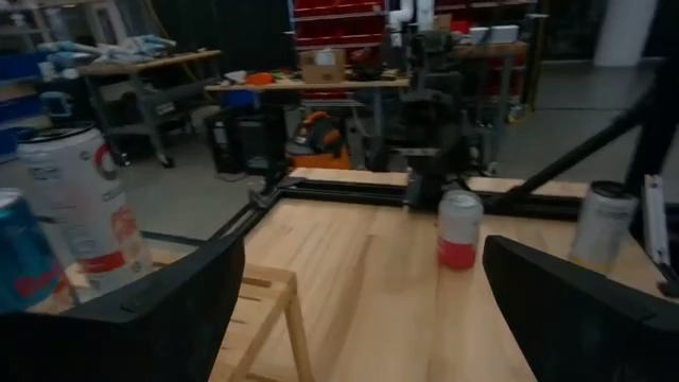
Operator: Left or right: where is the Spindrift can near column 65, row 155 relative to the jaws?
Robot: Going by the photo, left.
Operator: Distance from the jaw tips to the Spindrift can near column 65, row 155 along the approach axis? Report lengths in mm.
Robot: 162 millimeters more.
